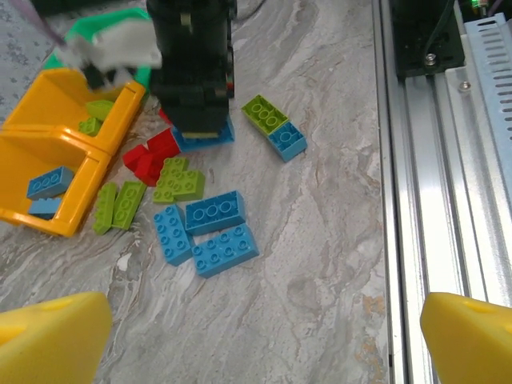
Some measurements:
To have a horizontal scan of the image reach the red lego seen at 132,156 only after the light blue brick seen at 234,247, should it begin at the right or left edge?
right

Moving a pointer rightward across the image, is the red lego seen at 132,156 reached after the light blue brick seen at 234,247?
no

